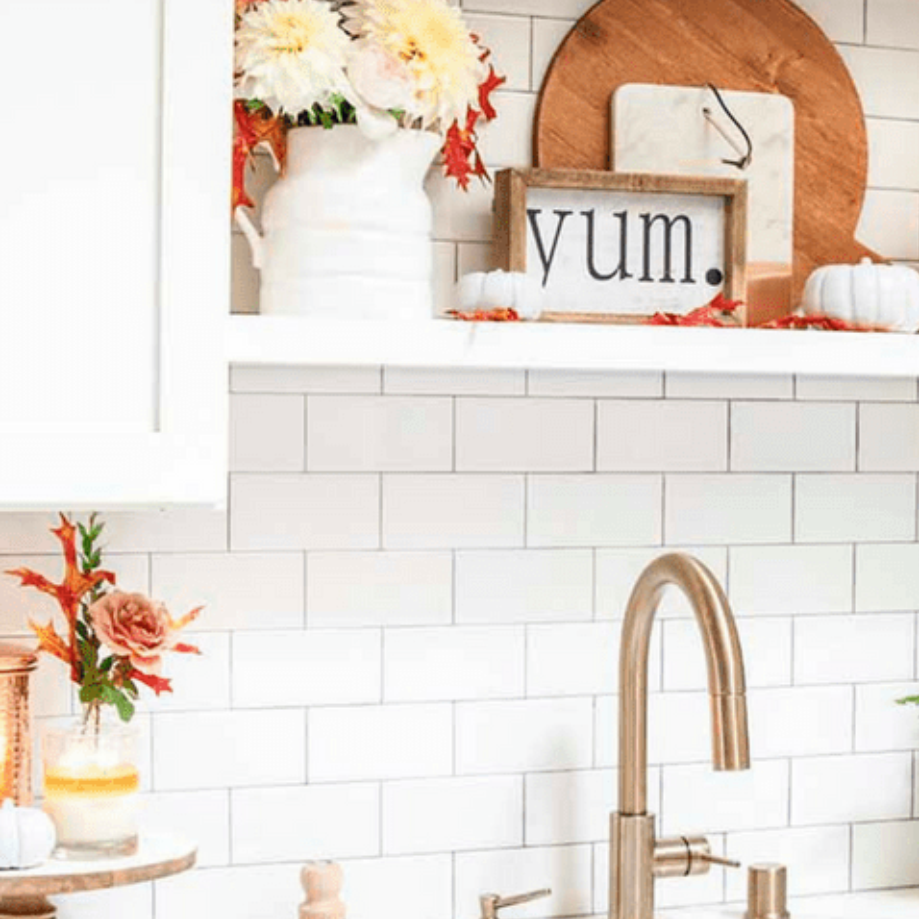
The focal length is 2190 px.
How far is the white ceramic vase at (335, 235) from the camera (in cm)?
214.8
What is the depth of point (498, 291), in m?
2.211
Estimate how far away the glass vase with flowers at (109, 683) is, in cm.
207.2
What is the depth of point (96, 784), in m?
2.045
